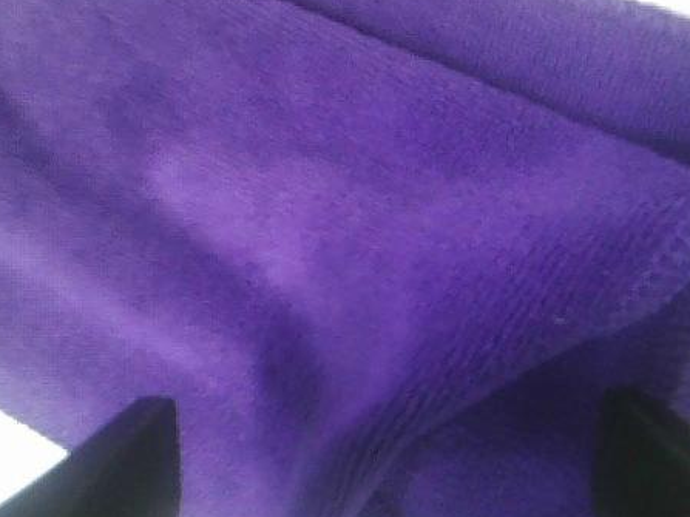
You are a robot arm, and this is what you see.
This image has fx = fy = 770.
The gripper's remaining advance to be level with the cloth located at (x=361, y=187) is 2.9 cm.
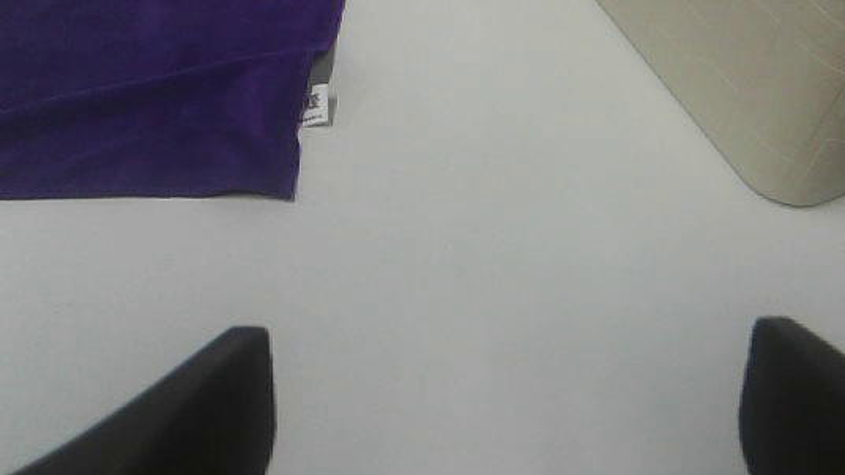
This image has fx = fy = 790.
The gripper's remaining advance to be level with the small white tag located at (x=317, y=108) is 35.5 cm.
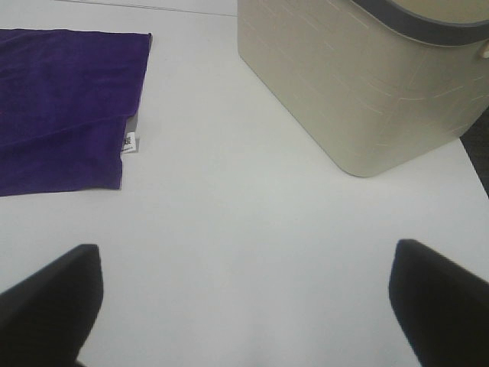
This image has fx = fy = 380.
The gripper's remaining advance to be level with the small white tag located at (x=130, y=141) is 35.2 cm.
